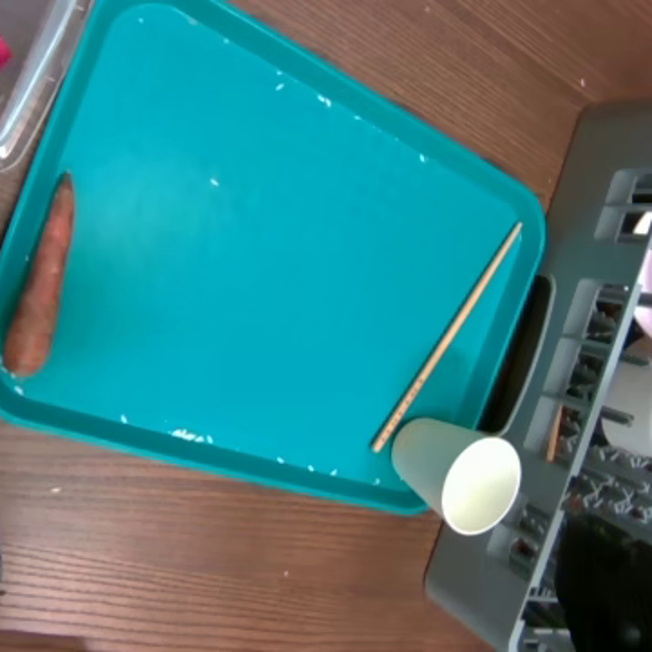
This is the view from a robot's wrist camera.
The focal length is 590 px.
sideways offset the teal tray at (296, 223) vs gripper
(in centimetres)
1.2 cm to the right
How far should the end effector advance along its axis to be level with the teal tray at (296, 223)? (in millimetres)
around 358 mm
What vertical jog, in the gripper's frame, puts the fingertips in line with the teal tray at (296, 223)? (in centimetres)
5.1 cm down
